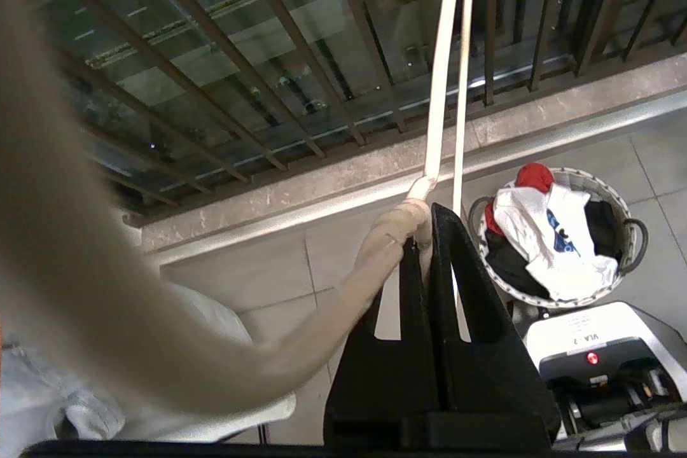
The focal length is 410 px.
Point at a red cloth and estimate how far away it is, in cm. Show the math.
Position in the image: (534, 177)
Opposite edges: (518, 172), (553, 181)
Size in the image = √((553 − 518)² + (181 − 172)²) = 36 px
Physical size ≈ 9.0 cm
Depth = focal length × physical size ÷ size in the image = 410 × 9.0 ÷ 36 = 102.5 cm
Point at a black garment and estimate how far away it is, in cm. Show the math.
Position in the image: (508, 264)
Opposite edges: (486, 240), (539, 297)
Size in the image = √((539 − 486)² + (297 − 240)²) = 78 px
Physical size ≈ 19.2 cm
Depth = focal length × physical size ÷ size in the image = 410 × 19.2 ÷ 78 = 100.9 cm
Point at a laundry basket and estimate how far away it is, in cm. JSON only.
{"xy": [579, 180], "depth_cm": 106.0}
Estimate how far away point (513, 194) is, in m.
1.003
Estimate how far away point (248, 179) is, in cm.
128.3
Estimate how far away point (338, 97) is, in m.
1.042
